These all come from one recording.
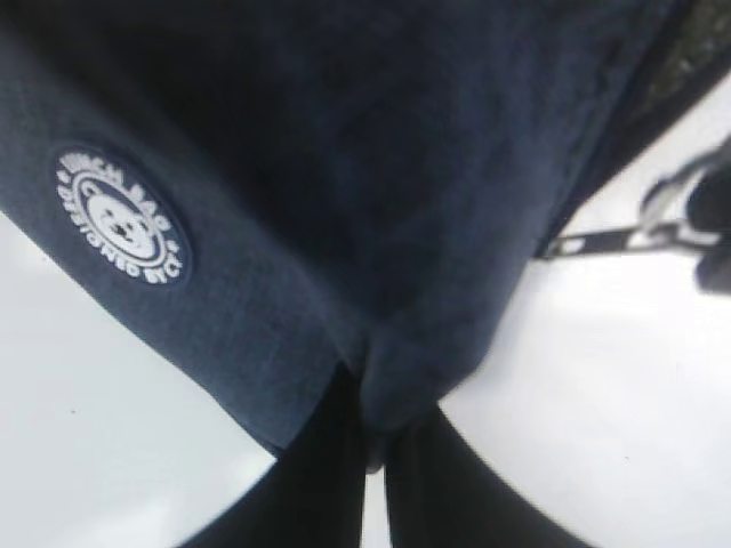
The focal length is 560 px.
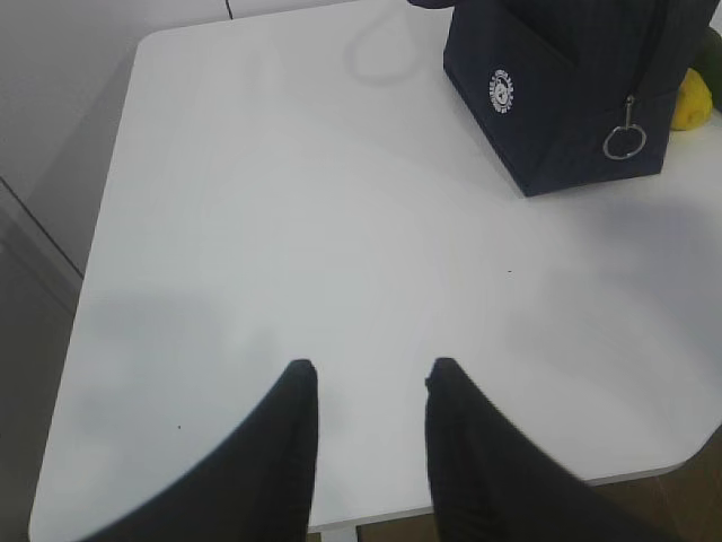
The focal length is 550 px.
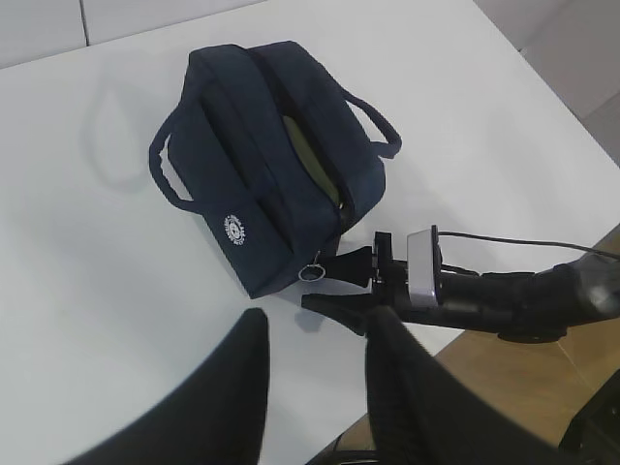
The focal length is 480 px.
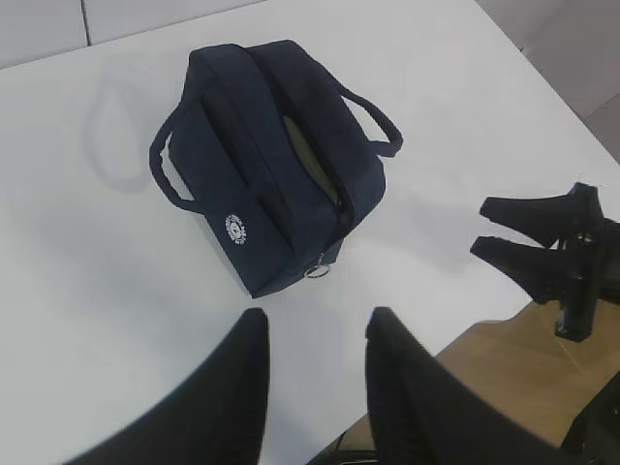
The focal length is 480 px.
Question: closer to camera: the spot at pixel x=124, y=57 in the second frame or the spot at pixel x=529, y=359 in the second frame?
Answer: The spot at pixel x=529, y=359 in the second frame.

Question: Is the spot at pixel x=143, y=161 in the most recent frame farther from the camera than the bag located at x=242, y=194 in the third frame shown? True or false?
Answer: True.

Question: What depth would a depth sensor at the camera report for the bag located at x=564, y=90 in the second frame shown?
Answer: 0.352 metres.

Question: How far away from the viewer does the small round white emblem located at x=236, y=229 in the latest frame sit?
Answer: 0.504 metres.

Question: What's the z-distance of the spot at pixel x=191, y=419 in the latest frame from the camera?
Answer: 0.071 metres.

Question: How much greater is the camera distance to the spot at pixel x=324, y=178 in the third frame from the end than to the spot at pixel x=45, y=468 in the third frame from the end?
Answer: 0.126 metres.

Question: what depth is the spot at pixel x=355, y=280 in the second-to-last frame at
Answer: 0.498 metres.

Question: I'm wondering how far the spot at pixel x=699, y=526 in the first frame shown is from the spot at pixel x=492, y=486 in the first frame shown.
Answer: 0.157 metres.

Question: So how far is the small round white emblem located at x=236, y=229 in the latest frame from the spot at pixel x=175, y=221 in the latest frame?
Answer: 0.108 metres.

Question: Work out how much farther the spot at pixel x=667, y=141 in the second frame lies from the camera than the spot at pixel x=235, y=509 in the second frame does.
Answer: 0.327 metres.

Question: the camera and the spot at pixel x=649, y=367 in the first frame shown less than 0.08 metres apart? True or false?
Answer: False.

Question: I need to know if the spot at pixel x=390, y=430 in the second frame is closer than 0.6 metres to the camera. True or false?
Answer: True.

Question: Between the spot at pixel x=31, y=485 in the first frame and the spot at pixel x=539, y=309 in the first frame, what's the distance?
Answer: 0.183 metres.

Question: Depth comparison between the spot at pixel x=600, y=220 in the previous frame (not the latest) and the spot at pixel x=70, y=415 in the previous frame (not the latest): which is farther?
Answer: The spot at pixel x=600, y=220 in the previous frame (not the latest).

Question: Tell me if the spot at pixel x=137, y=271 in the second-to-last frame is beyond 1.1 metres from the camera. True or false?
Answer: False.

